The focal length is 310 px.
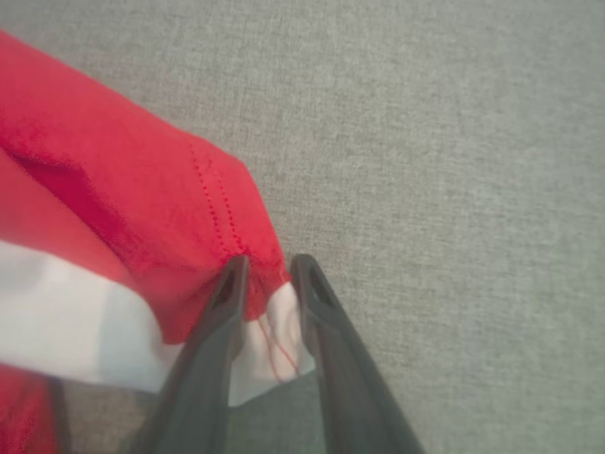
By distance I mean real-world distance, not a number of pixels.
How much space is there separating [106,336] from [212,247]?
0.03 m

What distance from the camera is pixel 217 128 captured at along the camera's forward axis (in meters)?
0.10

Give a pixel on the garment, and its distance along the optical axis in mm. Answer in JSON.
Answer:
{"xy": [126, 208], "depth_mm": 78}

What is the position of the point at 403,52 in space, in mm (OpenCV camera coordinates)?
(38, -66, 123)

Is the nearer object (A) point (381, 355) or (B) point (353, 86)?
(A) point (381, 355)

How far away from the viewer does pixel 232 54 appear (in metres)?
0.11

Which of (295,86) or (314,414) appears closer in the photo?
(314,414)

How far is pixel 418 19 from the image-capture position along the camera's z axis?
0.428 feet

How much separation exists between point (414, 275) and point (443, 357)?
0.084ft

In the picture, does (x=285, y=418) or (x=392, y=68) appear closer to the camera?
(x=285, y=418)

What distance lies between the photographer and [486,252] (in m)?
0.10

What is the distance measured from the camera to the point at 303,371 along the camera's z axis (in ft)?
0.28

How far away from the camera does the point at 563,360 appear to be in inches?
3.96

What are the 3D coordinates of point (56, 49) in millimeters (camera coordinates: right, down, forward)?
(-86, -63, 102)

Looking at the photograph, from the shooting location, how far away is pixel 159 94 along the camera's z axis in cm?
10.1

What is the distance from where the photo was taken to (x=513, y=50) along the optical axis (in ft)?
0.44

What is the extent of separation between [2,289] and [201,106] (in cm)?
7.5

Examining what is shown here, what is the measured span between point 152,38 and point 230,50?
0.093 ft
